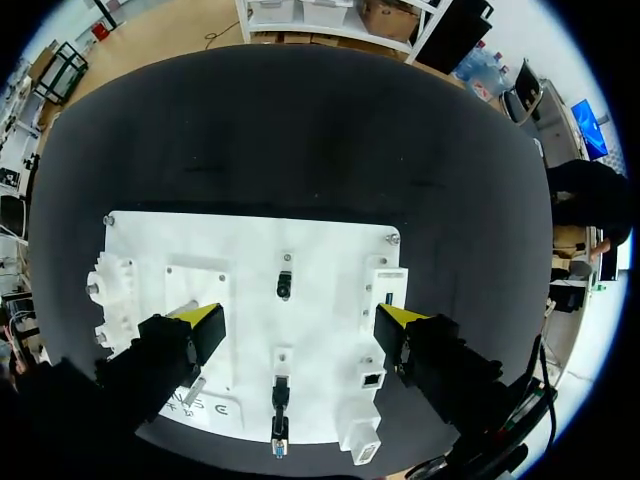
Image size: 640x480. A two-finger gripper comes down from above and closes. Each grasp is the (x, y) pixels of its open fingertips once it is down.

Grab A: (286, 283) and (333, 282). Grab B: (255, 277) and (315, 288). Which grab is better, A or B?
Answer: B

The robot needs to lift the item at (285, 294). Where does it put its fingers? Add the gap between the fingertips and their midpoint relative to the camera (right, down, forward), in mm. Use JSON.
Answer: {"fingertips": [[263, 285], [305, 286]], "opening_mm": 32, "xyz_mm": [-19, 39, 157]}

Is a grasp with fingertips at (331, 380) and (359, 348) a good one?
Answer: No

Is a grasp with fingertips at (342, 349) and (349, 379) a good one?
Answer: No

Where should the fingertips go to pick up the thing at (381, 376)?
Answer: [[344, 384], [391, 358]]

